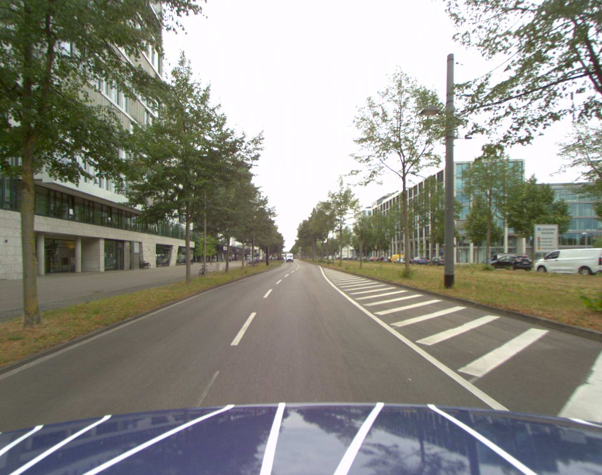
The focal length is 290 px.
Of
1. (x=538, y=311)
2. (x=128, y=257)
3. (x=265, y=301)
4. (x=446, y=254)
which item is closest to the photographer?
(x=538, y=311)

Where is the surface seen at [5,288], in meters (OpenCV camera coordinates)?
(-15.82, 2.69, 14.32)

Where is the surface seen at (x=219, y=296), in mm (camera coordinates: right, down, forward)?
(-3586, 2553, 12183)

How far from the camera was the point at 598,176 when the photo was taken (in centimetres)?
1700

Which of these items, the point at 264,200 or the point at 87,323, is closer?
the point at 87,323

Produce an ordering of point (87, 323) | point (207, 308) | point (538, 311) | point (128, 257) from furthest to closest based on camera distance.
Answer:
point (128, 257), point (207, 308), point (538, 311), point (87, 323)

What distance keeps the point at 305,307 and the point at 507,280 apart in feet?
44.3

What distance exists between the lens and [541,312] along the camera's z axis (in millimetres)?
7036

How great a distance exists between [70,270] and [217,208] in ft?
63.5

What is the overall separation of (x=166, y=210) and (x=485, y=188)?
24.6 meters

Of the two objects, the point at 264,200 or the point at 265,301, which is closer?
the point at 265,301

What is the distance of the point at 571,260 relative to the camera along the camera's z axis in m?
21.2

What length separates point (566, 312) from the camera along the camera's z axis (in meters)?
7.58

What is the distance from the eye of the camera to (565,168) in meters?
18.0

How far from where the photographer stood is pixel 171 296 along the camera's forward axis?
11170mm

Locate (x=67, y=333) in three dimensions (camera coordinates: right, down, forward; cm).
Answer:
(-498, 203, 571)

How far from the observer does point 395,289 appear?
13.5 metres

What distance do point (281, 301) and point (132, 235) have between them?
30.1 metres

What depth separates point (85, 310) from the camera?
8244 mm

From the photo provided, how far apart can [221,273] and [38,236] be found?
1431 cm

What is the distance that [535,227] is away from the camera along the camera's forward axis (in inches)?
1265

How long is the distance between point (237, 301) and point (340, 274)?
47.6 ft

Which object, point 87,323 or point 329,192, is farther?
point 329,192
